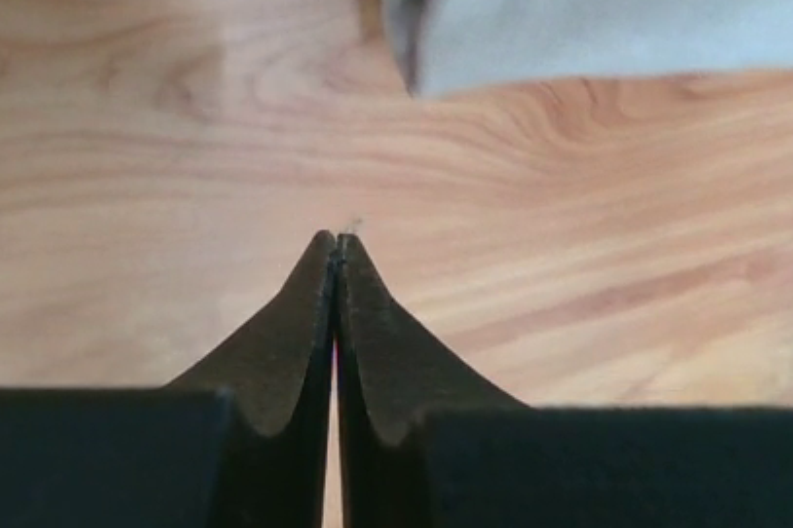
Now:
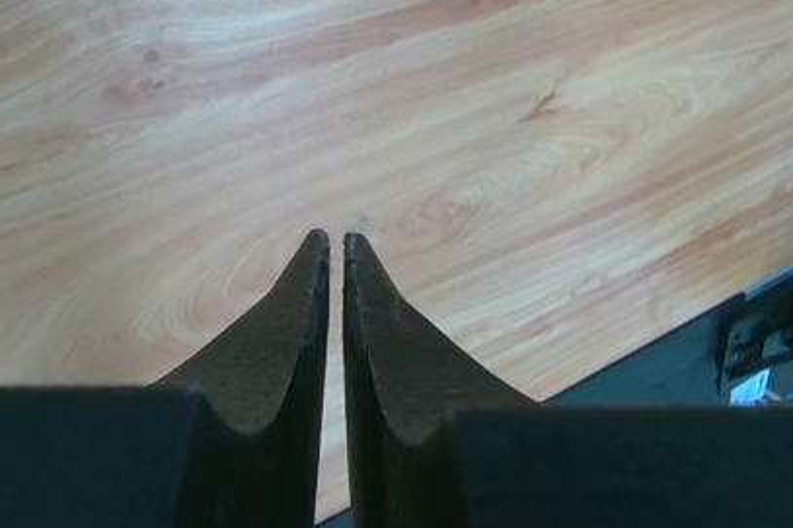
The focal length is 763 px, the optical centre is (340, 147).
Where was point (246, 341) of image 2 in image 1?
on the gripper
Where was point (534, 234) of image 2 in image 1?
hidden
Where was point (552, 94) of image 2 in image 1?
[649, 378]
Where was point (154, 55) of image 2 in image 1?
hidden
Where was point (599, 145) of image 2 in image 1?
hidden
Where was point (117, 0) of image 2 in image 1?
[217, 317]
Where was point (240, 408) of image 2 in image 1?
on the gripper
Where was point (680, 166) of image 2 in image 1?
hidden
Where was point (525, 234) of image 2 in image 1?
hidden
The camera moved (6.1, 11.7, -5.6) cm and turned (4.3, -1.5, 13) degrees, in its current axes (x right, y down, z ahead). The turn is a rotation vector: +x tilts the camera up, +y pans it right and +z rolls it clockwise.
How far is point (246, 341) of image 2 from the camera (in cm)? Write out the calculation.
In image 1: it moves with the camera, so can't triangulate
Depth by eye ≈ 9.1 cm
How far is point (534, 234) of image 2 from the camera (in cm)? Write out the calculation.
In image 1: hidden, so can't triangulate
Depth by eye ≈ 40.7 cm
